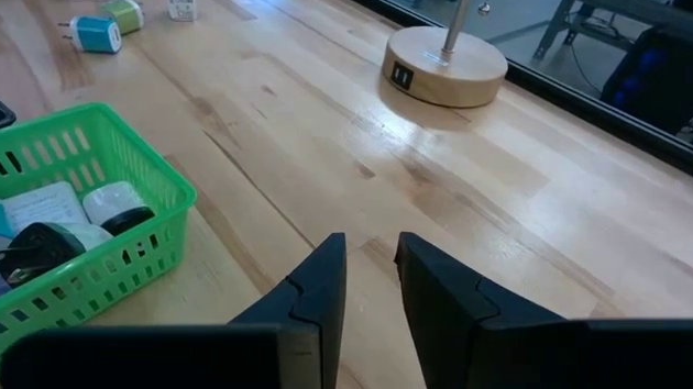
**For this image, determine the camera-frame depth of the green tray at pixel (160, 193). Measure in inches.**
~8.0 inches

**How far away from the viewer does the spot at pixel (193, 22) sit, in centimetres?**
~45.1 centimetres

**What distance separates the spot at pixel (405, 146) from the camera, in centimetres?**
~32.8 centimetres

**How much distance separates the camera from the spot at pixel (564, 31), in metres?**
~2.879 metres

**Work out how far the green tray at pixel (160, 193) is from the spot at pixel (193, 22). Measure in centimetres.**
~34.3 centimetres

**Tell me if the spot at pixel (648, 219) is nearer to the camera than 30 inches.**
Yes

